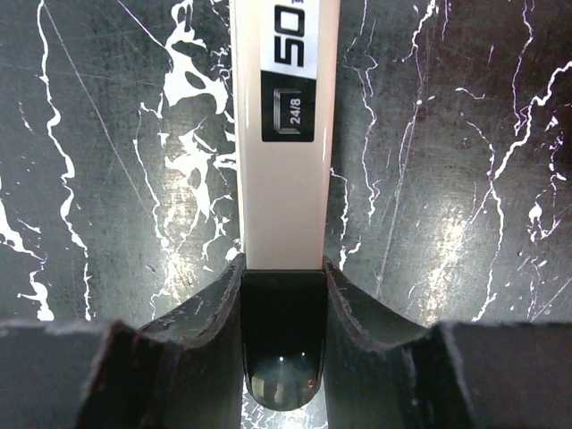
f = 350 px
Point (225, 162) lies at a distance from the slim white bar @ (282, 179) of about 0.060 m.
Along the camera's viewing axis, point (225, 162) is 0.160 m out.
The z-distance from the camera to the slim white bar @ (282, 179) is 0.109 m.
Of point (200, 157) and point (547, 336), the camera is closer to point (547, 336).
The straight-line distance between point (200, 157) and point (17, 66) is 0.085 m.
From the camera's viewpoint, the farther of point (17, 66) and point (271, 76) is point (17, 66).
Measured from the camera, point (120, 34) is 0.143 m away.
